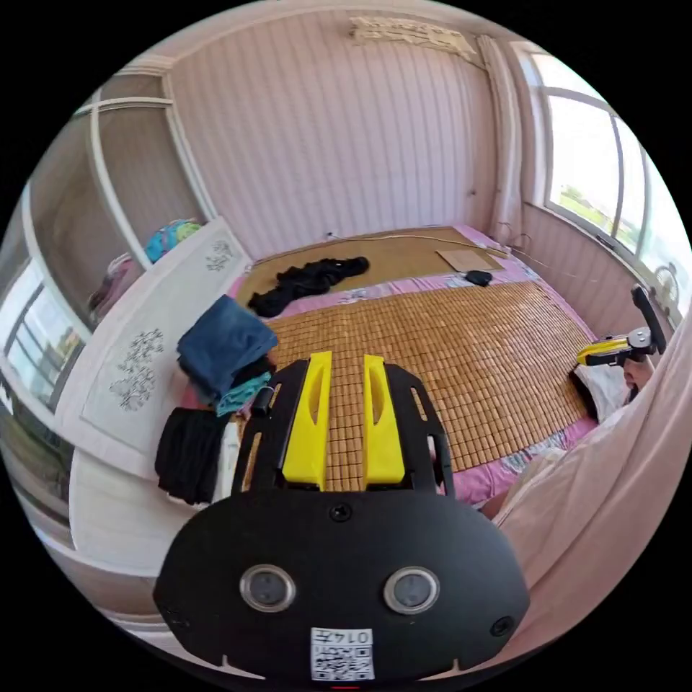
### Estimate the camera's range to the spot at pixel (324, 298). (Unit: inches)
44.3 inches

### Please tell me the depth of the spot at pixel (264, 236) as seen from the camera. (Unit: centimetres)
166.6 centimetres

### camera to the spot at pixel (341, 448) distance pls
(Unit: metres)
0.580 metres

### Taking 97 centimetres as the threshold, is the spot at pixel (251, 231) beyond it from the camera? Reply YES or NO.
YES

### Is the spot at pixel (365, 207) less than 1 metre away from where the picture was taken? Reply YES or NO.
NO

